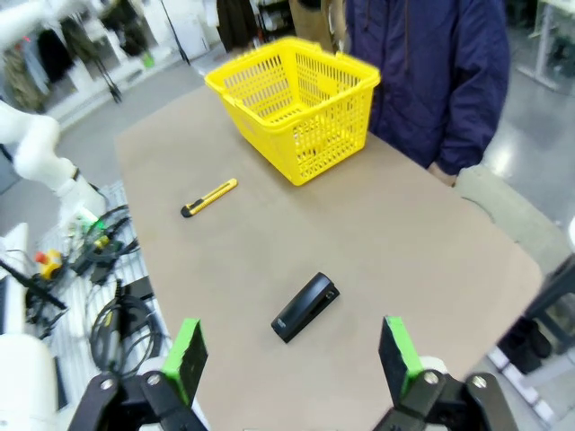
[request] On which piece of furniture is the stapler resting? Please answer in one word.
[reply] Table
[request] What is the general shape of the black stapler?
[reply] Elongated and roughly rectangular
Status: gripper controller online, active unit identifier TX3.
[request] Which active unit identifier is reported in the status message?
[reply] The reported active unit identifier is TX3.
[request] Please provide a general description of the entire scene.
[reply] A tan tabletop holds a yellow plastic basket, a yellow utility knife and a black stapler, while a person in dark blue clothing is positioned beside it. Two black gripper fingers with green inner surfaces extend into the foreground. White robotic equipment, cables and hanging garments are visible to the left and in the background.
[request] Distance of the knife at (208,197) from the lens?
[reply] I'd say 28 inches.
